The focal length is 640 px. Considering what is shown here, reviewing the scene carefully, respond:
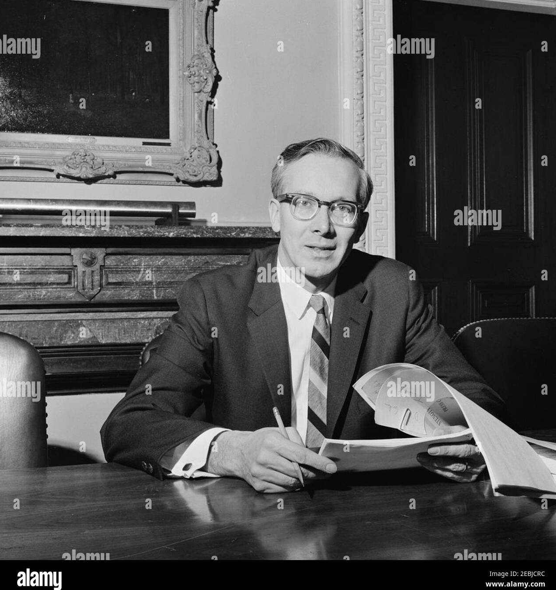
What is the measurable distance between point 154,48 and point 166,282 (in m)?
1.33

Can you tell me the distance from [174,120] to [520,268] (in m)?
2.32

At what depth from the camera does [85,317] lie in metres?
2.56

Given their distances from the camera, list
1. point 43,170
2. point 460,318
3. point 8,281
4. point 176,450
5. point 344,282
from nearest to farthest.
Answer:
point 176,450 → point 344,282 → point 8,281 → point 43,170 → point 460,318

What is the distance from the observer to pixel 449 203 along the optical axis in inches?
154

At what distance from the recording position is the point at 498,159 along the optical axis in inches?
158

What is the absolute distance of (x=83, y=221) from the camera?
2.97 metres

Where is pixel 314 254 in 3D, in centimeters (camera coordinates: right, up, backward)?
(10, 11, -168)

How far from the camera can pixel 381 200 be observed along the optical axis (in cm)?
346

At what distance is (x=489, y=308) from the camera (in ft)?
13.0

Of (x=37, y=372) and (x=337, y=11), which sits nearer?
(x=37, y=372)

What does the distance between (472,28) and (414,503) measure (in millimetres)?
3697

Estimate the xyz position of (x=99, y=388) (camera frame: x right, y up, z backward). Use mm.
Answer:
(-763, -399, -2747)

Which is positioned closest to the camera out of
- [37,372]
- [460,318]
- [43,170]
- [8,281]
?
[37,372]

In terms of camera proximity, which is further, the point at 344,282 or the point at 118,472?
the point at 344,282

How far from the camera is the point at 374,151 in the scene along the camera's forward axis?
3469 mm

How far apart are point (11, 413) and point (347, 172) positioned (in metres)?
0.99

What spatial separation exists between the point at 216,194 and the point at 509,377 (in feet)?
6.29

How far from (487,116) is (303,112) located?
129 centimetres

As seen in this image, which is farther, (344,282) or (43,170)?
(43,170)

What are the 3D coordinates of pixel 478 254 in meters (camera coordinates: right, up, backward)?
(1.24, 0.25, -3.98)

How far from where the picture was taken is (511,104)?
4.05 meters

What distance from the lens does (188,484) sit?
3.72ft
